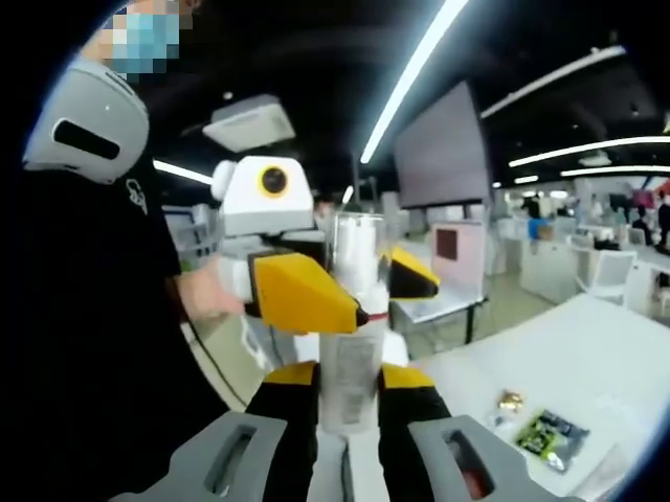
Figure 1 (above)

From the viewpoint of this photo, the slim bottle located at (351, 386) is 9.2 centimetres away.
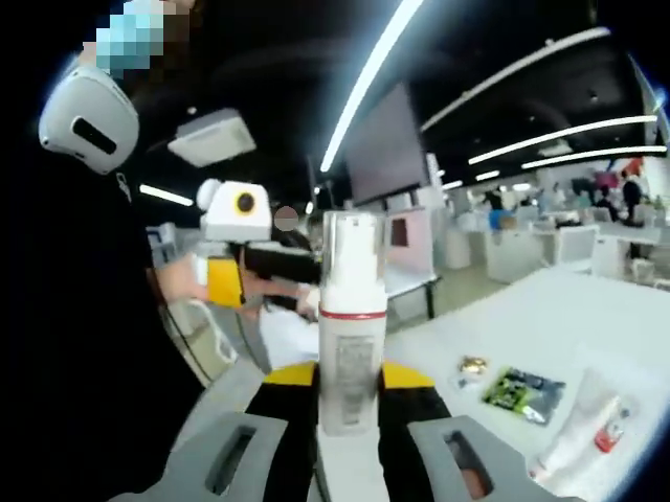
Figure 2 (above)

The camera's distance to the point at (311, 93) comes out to 207.5 centimetres.
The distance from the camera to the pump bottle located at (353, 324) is 8.8 centimetres.
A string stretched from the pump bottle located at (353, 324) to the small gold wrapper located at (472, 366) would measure 47.3 centimetres.
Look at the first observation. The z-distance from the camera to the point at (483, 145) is 42.2 centimetres.
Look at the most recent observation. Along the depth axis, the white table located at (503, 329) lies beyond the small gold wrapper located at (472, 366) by 9.4 centimetres.
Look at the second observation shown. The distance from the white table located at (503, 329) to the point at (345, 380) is 61.7 centimetres.
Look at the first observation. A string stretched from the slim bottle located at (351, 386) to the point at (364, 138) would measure 393.0 centimetres.
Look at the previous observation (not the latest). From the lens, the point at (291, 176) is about 16.5 centimetres away.
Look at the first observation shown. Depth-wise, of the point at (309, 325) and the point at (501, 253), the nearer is the point at (309, 325).
